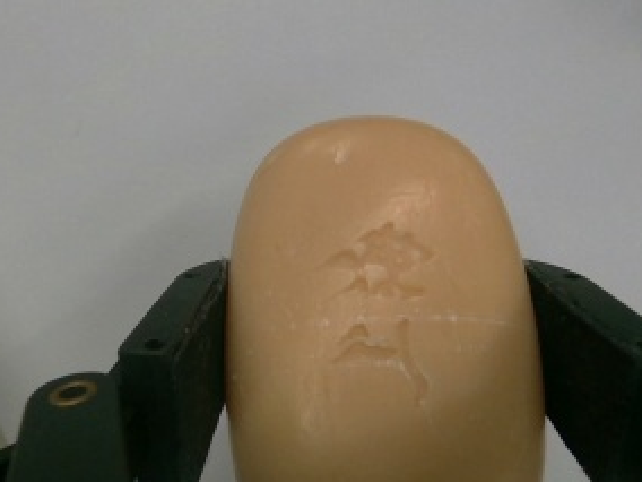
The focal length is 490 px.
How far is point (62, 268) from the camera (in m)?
0.168
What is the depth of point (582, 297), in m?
0.081
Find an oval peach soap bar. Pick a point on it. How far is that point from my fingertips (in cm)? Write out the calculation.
Where the fingertips would meet: pixel (365, 299), depth: about 11.4 cm
Oval peach soap bar: pixel (385, 388), depth: about 7.2 cm
Forward = object depth - fingertip depth = 7.2 - 11.4 = -4.2 cm
Right of the fingertips: about 0.0 cm
Down from the fingertips: about 1.0 cm
Total distance = sqrt(forward^2 + right^2 + down^2) = sqrt((-4.2)^2 + 0.0^2 + 1.0^2) = 4.3 cm
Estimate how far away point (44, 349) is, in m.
0.156
